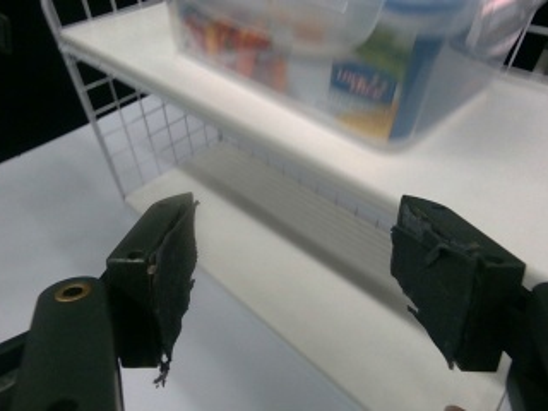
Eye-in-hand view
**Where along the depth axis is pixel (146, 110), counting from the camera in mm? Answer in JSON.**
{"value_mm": 575}

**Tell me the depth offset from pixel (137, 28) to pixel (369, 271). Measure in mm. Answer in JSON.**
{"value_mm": 51}

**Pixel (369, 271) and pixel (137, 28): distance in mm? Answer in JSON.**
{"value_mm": 285}

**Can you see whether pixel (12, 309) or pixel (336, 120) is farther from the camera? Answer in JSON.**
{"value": "pixel (12, 309)"}

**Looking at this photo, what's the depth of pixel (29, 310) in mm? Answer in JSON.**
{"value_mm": 327}

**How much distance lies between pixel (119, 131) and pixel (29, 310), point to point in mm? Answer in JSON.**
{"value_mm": 292}

